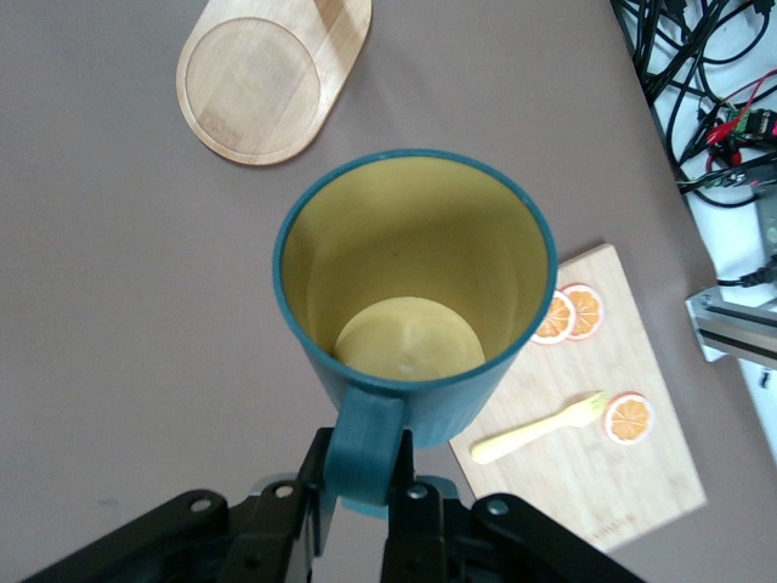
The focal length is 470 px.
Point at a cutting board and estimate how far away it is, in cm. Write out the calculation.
Pixel: (608, 491)
Edges: (456, 454), (662, 377)
Apparent span = sqrt((662 - 456)^2 + (454 - 377)^2) = 220 px
Real span ≈ 24.3 cm
Depth = focal length * real span / apparent span = 470 * 24.3 / 220 = 51.9 cm
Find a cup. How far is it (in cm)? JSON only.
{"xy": [417, 264], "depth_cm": 20.7}
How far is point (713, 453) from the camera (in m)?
0.550
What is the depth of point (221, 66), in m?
0.423
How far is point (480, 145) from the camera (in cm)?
46.7
